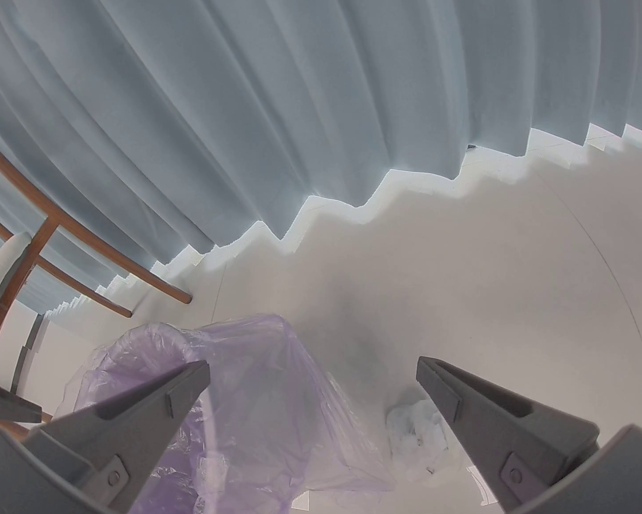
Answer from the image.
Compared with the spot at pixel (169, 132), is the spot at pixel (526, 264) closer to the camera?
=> Yes.
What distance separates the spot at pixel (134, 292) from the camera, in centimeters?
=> 72.8 centimeters.
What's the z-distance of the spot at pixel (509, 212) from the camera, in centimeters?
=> 35.8 centimeters.
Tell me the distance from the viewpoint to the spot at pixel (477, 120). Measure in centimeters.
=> 38.1 centimeters.
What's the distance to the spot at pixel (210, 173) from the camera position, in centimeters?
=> 47.6 centimeters.
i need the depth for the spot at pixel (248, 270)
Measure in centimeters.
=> 54.6 centimeters.
